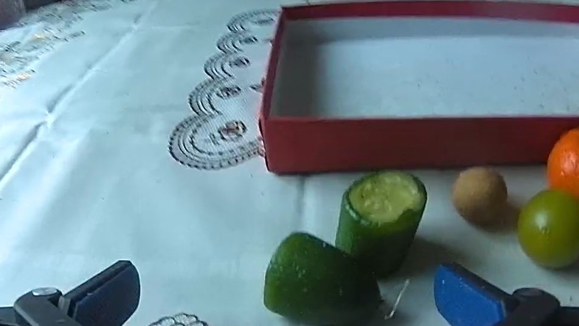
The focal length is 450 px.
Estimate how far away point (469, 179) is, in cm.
19.2
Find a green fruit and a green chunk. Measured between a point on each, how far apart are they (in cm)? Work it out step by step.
Green fruit: at (555, 226), depth ≈ 15.4 cm
Green chunk: at (382, 210), depth ≈ 16.8 cm
Difference across the image ≈ 7.1 cm
Depth difference = 16.8 - 15.4 = 1.4 cm
Total distance = sqrt(difference across the image^2 + depth difference^2) = sqrt(7.1^2 + 1.4^2) = 7.2 cm
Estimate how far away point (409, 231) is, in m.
0.166
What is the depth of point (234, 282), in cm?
18.1
